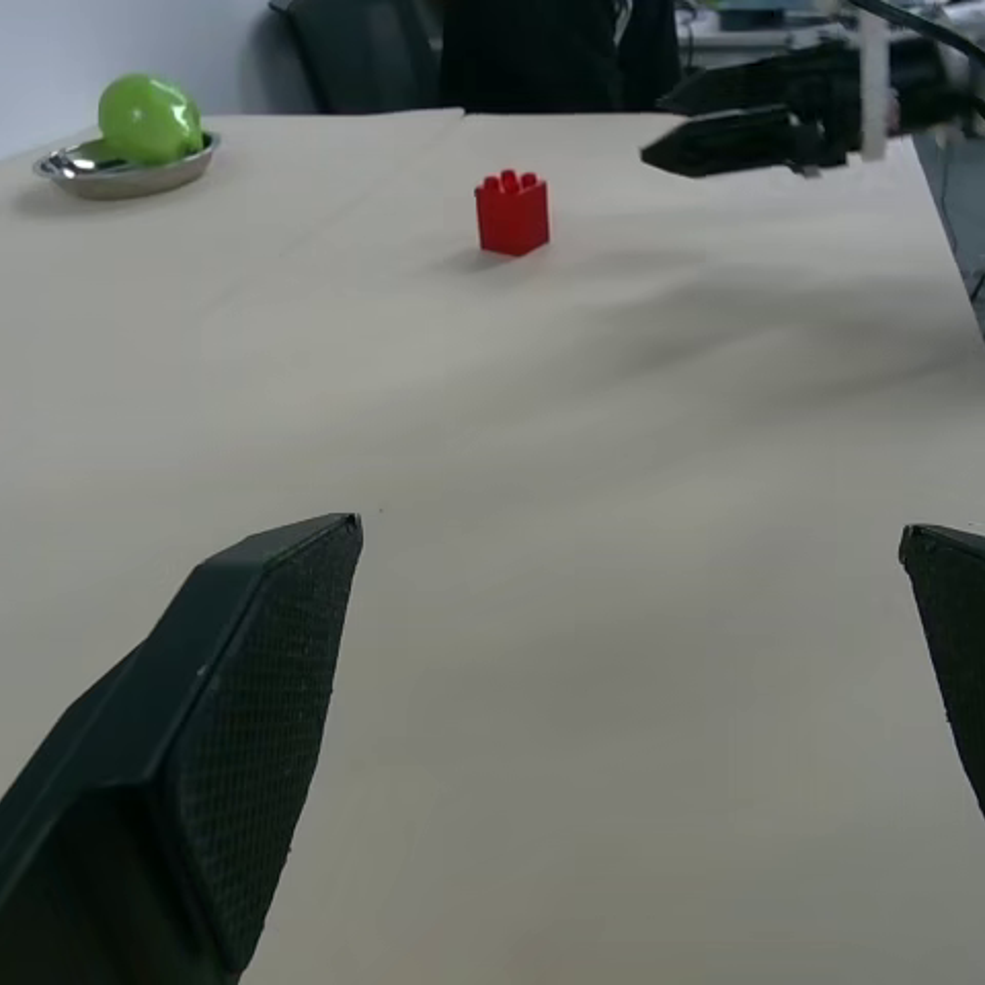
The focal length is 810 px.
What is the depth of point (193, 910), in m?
0.062
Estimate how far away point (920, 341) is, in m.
0.366
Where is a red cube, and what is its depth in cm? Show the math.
Location: (511, 212)
Opposite edges: (509, 169), (516, 255)
Span in the image = sqrt((516 - 509)**2 + (255 - 169)**2) = 86 px
Physical span ~ 5.1 cm
Distance from the camera = focal length * physical span / span in the image = 810 * 5.1 / 86 = 48.0 cm
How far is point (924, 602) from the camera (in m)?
0.098
